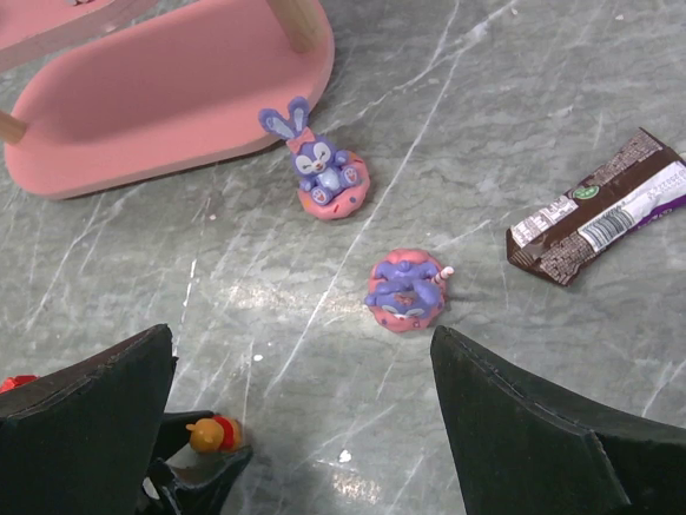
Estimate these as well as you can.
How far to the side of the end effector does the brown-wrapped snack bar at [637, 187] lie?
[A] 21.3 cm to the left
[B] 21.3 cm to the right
[B] 21.3 cm to the right
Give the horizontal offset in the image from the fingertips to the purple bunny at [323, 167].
0.8 cm to the right.
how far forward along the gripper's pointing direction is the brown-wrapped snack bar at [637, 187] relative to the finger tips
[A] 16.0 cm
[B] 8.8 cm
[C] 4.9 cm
[A] 16.0 cm
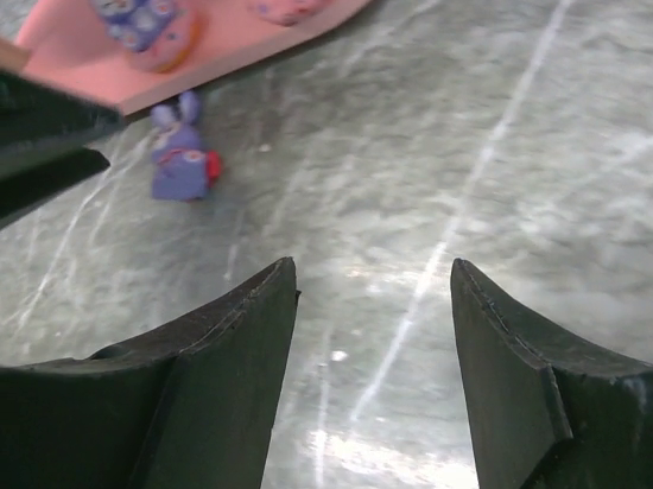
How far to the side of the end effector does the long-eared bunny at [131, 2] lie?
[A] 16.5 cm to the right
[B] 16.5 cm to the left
[B] 16.5 cm to the left
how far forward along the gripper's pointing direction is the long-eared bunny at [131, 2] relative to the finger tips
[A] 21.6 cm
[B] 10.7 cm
[A] 21.6 cm
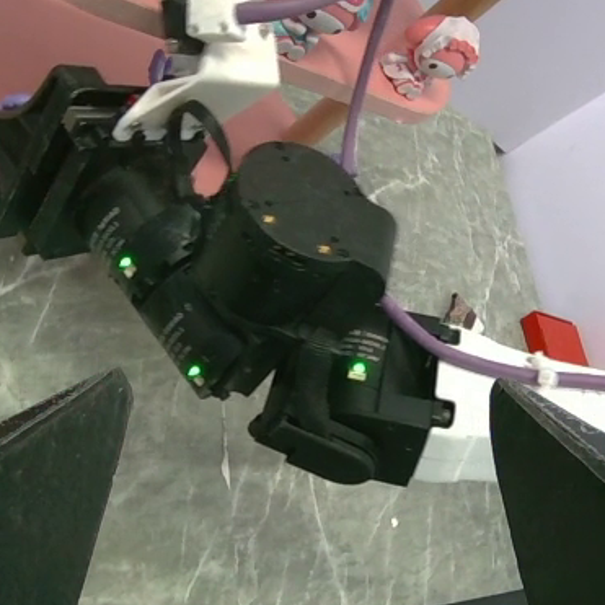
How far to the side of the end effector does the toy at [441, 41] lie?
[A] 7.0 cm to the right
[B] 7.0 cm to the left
[A] 7.0 cm to the right
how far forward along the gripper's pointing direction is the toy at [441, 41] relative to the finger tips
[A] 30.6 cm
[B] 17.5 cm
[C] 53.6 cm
[A] 30.6 cm
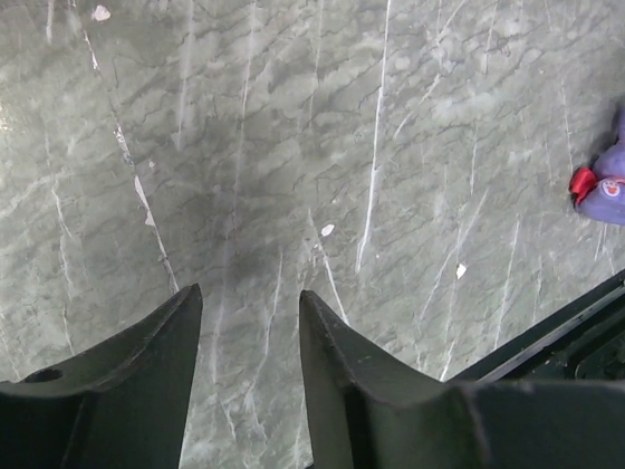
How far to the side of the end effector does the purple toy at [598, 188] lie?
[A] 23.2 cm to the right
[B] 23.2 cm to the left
[A] 23.2 cm to the right
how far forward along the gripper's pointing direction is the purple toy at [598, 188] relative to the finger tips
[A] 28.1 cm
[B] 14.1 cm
[B] 14.1 cm
